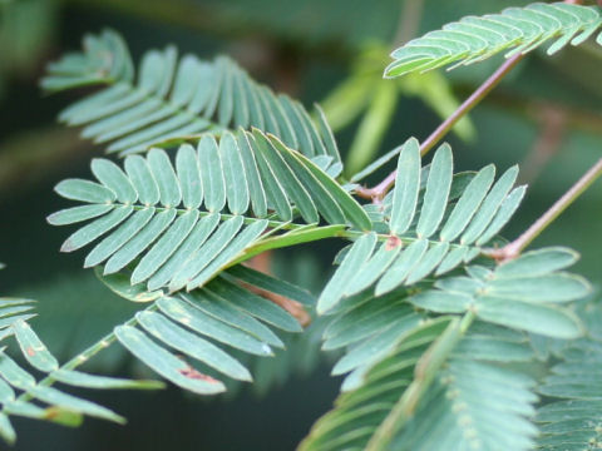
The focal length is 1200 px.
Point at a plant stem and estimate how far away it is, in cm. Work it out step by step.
Position in the image: (444, 127)
Edges: (365, 198), (522, 54)
Size in pixels = sqrt((522 - 365)**2 + (198 - 54)**2) = 213 px
True size ~ 2.9 cm
Depth = focal length * true size / size in pixels = 1200 * 2.9 / 213 = 16.3 cm
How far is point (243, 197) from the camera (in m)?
0.163
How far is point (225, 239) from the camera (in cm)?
15.9
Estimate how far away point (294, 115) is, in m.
0.186
